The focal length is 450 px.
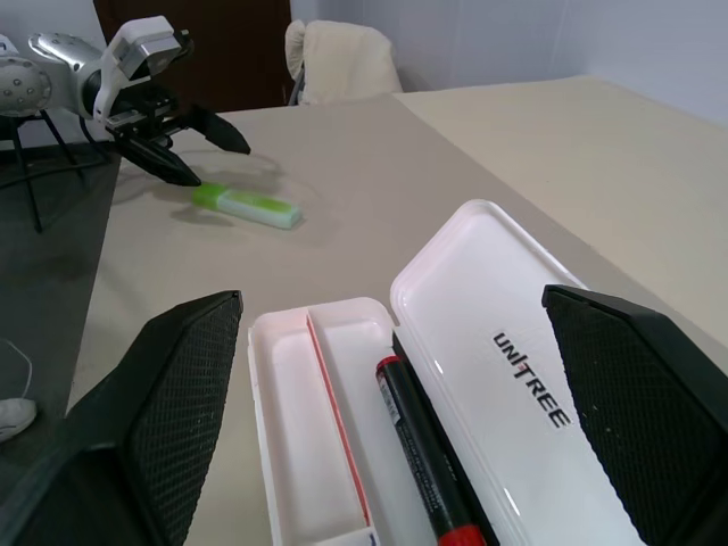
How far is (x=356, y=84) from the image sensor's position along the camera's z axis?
126.2 cm

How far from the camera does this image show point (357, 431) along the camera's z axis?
243 mm

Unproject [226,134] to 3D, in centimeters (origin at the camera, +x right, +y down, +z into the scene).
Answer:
(-13.2, -13.8, 45.2)

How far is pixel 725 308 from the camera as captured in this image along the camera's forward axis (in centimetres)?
32.7

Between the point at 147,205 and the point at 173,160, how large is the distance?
0.07 m

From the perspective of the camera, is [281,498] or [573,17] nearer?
[281,498]

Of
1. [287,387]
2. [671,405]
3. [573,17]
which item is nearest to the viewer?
[671,405]

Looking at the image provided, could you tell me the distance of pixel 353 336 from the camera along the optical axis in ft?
0.97

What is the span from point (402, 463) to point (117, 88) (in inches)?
14.18

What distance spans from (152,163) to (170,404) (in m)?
0.39

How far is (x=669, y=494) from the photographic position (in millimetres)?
63

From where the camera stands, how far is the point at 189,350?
0.07 meters

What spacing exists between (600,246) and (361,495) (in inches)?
12.28

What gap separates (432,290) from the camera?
0.920 feet

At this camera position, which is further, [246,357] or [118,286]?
[118,286]

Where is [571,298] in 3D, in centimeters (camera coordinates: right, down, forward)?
(4.4, 0.6, 9.1)

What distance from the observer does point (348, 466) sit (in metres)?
0.23

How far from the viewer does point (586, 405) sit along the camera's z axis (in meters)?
0.08

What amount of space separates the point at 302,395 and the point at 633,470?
21.2 centimetres

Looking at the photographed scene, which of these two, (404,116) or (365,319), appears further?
(404,116)

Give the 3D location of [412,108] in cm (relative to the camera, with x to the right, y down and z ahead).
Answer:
(8.7, -25.7, 70.6)

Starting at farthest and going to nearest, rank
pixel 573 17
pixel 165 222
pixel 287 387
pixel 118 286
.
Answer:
pixel 573 17 → pixel 165 222 → pixel 118 286 → pixel 287 387
